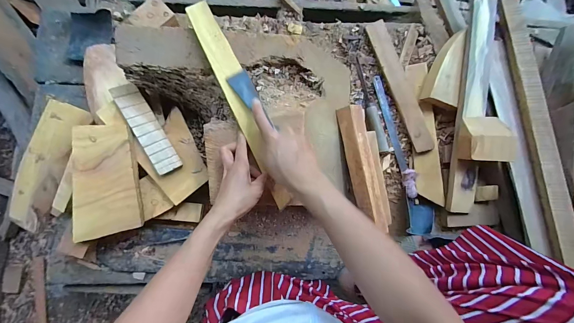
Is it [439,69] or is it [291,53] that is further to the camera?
[439,69]

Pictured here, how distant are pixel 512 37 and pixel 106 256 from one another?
1.058 meters

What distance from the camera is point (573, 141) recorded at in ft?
1.975

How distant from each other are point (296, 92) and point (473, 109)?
1.361 ft

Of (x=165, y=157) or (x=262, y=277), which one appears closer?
(x=262, y=277)

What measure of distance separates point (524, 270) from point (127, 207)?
654mm

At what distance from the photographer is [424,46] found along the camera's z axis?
711mm

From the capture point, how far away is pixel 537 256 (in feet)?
1.431

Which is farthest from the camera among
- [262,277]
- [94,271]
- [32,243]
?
[32,243]

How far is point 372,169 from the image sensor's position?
62.2 centimetres

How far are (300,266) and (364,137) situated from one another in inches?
13.21

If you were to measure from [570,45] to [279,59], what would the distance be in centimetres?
69.2

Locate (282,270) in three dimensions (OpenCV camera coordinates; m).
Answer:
(-0.010, 0.256, 0.664)

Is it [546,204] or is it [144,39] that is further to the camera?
[546,204]

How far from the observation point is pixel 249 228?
663 mm

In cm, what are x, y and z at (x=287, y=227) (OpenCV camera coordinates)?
(0.0, 15.7, 67.2)

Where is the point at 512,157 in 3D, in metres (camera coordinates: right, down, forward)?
(0.486, -0.009, 0.607)

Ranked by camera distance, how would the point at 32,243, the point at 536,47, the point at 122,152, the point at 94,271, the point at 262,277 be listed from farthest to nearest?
1. the point at 32,243
2. the point at 536,47
3. the point at 94,271
4. the point at 122,152
5. the point at 262,277

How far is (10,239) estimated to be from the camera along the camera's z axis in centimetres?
114.1

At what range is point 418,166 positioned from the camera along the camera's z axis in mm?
680

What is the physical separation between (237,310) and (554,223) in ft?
2.184

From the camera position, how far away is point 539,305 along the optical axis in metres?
0.321

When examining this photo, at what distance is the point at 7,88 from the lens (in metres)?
1.060
